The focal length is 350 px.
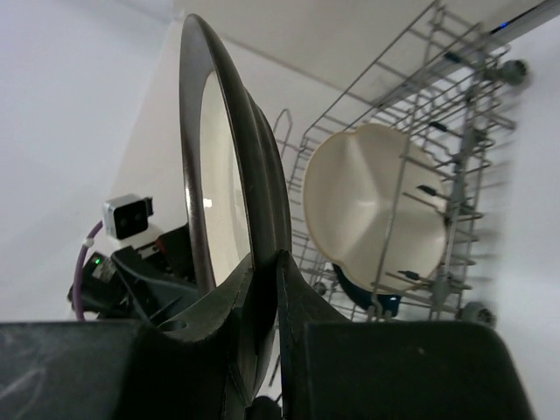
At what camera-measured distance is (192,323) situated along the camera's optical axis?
0.073 metres

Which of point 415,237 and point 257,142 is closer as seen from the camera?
point 257,142

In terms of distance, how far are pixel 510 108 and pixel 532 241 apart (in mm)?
204

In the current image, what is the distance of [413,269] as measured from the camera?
41.7 centimetres

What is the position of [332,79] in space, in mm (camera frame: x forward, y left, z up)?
(875, -130, 339)

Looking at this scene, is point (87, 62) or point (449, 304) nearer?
point (449, 304)

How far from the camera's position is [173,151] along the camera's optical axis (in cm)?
85.3

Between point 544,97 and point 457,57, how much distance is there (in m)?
0.117

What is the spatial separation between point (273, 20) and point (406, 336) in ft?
2.680

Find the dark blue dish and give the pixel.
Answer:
(367, 296)

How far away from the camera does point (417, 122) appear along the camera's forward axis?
644 mm

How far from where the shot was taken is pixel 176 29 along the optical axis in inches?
33.56

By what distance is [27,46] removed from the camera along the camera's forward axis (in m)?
0.803

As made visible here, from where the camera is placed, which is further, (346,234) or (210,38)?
(346,234)

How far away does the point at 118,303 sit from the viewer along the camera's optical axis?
0.407m

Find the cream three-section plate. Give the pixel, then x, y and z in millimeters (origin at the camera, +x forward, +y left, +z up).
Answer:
(376, 210), at (408, -112, 3)

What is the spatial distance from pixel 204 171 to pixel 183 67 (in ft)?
0.280

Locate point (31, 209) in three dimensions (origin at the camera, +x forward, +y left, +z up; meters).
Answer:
(0.802, 0.588, 0.007)

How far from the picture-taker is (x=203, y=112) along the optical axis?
0.255 metres
